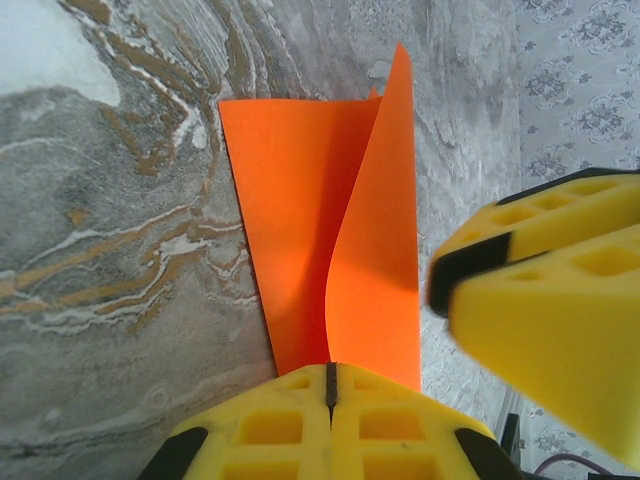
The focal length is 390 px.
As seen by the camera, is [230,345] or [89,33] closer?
[89,33]

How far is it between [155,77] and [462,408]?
0.268 metres

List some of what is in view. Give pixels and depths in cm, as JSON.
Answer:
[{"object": "orange paper", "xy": [330, 230], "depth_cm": 11.1}, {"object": "table", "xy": [110, 250], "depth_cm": 6.2}]

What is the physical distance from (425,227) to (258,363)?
4.98 inches

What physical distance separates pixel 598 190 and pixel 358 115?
7.2 cm

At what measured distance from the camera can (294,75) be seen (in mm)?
104

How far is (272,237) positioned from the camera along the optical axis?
94 millimetres

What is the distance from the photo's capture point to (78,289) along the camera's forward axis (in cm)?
5.8

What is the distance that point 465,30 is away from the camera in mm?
271

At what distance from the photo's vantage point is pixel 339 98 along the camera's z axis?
0.406 ft

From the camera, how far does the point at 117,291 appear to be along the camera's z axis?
0.063 m

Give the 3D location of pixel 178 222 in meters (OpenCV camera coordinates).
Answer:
(-0.027, -0.003, 0.073)

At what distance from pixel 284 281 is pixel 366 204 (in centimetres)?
3.7

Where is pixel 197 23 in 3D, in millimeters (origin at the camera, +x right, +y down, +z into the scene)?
(-25, -43, 77)

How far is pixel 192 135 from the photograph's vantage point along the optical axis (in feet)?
0.249

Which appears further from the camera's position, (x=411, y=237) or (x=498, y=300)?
(x=411, y=237)

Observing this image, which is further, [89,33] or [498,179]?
[498,179]

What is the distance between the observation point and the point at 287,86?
4.00 inches
